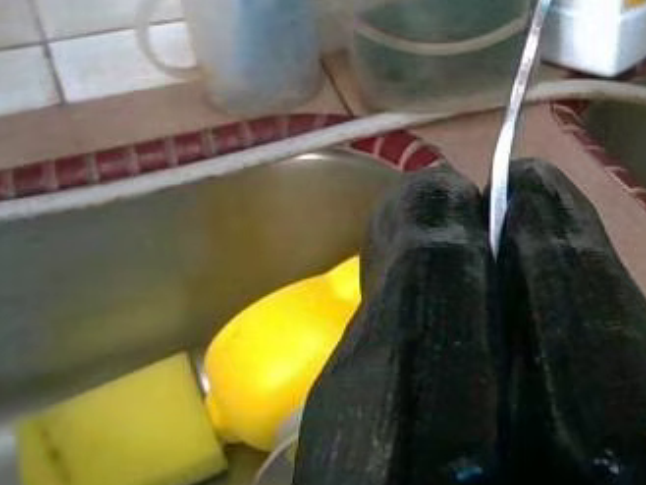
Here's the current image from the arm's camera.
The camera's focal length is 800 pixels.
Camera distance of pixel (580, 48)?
40cm
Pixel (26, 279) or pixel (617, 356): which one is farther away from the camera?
Pixel (26, 279)
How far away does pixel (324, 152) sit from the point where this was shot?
39cm
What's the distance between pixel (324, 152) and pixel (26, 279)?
15cm
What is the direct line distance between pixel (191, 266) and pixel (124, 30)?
13cm
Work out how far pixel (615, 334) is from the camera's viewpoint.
6cm
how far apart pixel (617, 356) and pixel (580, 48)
38cm
